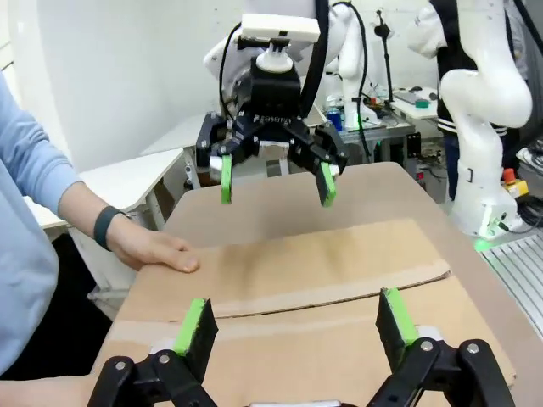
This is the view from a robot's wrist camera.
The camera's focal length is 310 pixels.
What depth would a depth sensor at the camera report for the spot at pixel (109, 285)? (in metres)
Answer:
1.838
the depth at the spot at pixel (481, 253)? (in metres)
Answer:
0.585
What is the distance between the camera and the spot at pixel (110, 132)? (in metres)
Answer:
1.864
